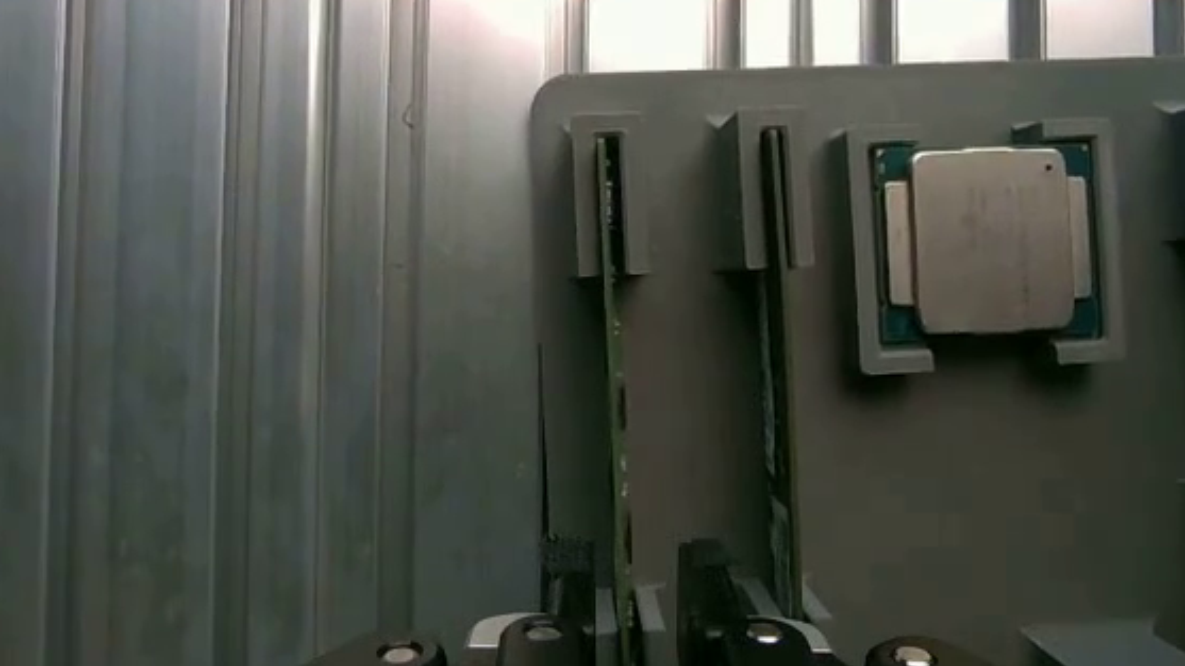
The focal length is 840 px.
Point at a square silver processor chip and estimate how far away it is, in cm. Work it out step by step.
Location: (992, 207)
Opposite edges: (990, 151), (997, 333)
Size in the image = sqrt((997 - 990)^2 + (333 - 151)^2) = 182 px
True size ≈ 4.2 cm
Distance = focal length * true size / size in the image = 840 * 4.2 / 182 = 19.4 cm
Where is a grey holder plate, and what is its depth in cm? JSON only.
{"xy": [992, 494], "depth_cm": 20.5}
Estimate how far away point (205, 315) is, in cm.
20.5
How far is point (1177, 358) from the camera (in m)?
0.209
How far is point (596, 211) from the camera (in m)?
0.183
